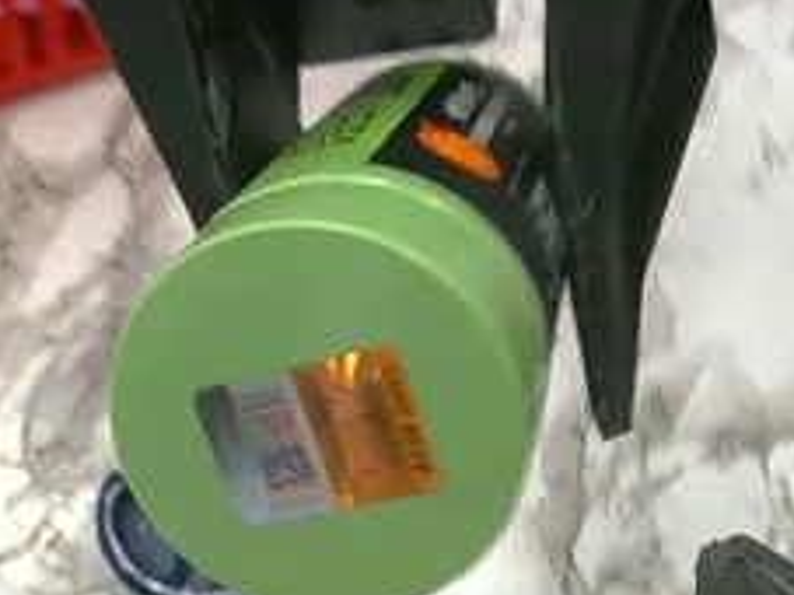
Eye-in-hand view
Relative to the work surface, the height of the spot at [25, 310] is 0 millimetres.
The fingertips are 265 millimetres off the work surface.
